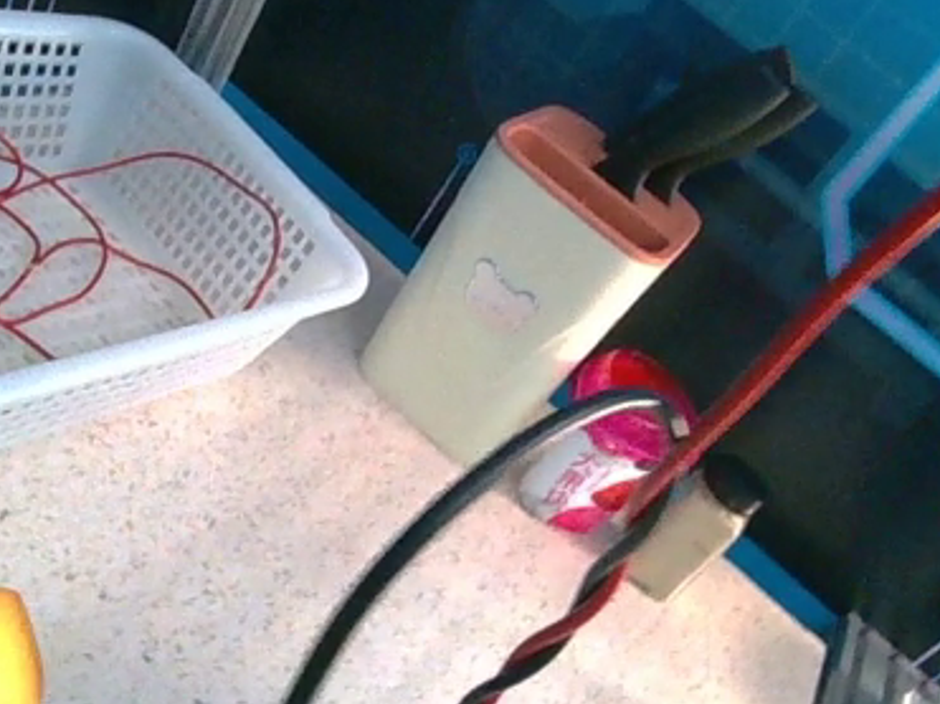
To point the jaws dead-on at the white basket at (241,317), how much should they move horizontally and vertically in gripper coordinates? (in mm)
left 140; down 164
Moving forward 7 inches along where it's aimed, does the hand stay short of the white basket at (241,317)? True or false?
True
